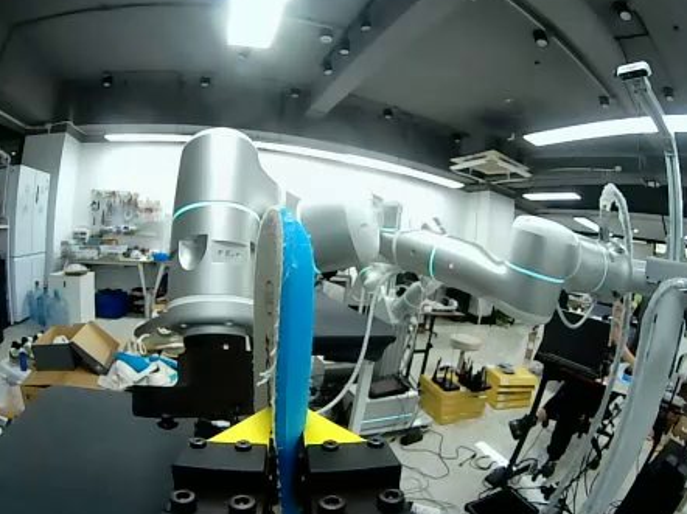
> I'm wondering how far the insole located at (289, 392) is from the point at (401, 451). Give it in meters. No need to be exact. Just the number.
2.0
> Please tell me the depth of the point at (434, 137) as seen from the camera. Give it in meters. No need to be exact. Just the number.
5.2
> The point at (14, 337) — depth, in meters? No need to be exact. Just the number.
2.0
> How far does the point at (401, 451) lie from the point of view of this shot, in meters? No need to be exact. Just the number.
1.7
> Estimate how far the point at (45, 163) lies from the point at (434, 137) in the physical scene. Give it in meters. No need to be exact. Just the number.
6.0
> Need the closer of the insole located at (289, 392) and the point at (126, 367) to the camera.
insole located at (289, 392)
